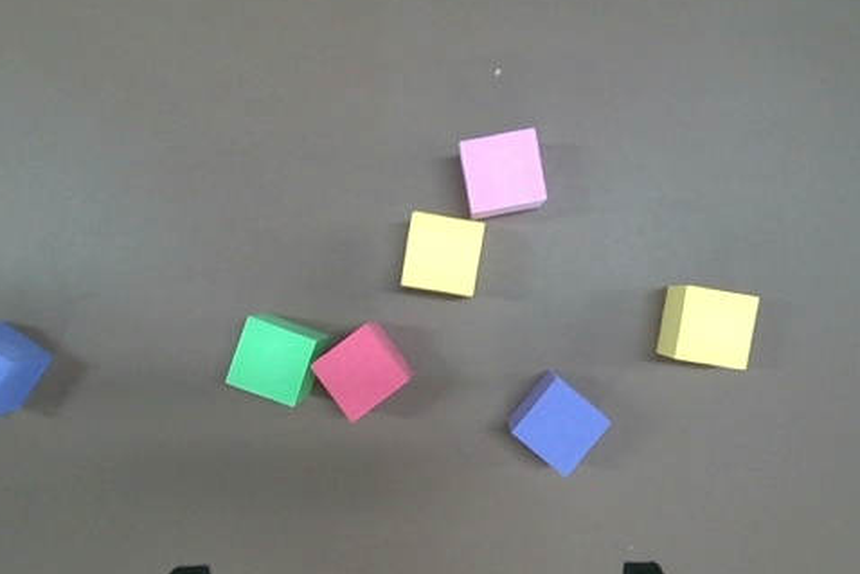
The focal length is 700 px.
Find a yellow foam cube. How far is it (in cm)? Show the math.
Pixel: (706, 326)
Edges: (663, 319), (752, 333)
Apparent span = √((752 - 663)² + (333 - 319)²) = 90 px
True span ≈ 7.3 cm
Depth = focal length · true span / apparent span = 700 · 7.3 / 90 = 56.8 cm
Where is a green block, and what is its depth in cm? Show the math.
Pixel: (274, 355)
Edges: (265, 396), (290, 322)
Apparent span = √((290 - 265)² + (396 - 322)²) = 78 px
True span ≈ 6.4 cm
Depth = focal length · true span / apparent span = 700 · 6.4 / 78 = 57.4 cm
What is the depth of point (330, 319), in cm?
63.9
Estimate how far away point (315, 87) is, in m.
0.625
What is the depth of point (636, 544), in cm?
64.3
